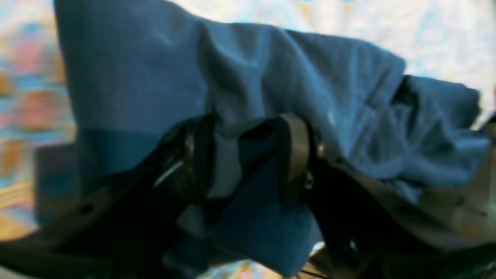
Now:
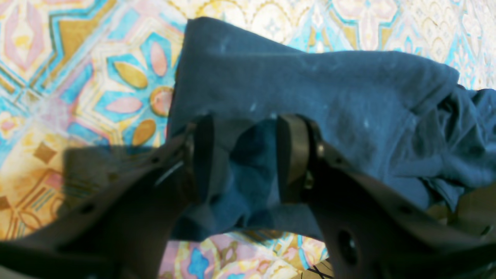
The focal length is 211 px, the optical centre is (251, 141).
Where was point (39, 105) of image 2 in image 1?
out of view
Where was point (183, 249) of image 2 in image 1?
out of view
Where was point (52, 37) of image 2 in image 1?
out of view
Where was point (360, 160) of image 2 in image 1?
hidden
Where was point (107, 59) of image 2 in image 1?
out of view
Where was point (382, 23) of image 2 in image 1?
out of view
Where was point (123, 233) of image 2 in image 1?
on the gripper
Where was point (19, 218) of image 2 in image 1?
out of view
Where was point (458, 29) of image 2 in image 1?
out of view
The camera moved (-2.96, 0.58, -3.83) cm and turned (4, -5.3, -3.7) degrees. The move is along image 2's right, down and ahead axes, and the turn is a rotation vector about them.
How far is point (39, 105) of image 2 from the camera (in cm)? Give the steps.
In image 1: out of view, so can't triangulate
Depth ≈ 10.1 cm
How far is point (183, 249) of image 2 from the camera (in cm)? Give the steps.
In image 1: out of view, so can't triangulate
Depth ≈ 13.5 cm
